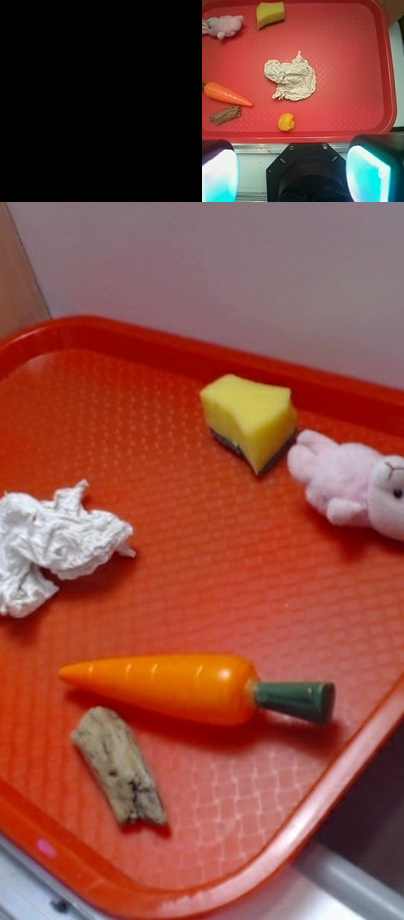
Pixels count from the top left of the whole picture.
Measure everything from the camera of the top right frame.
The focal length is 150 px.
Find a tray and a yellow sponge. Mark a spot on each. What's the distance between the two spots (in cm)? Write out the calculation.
Tray: pixel (385, 66), depth ≈ 27.9 cm
Yellow sponge: pixel (271, 14), depth ≈ 28.3 cm
Difference across the image ≈ 24.3 cm
Depth difference = 28.3 - 27.9 = 0.4 cm
Distance = √(difference across the image² + depth difference²) = √(24.3² + 0.4²) = 24.3 cm
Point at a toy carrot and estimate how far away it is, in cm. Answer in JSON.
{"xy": [224, 93], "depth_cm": 28.1}
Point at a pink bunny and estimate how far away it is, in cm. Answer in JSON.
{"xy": [219, 26], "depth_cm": 28.5}
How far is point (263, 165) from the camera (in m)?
0.281
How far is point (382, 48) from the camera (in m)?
0.285
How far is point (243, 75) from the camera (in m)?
0.296
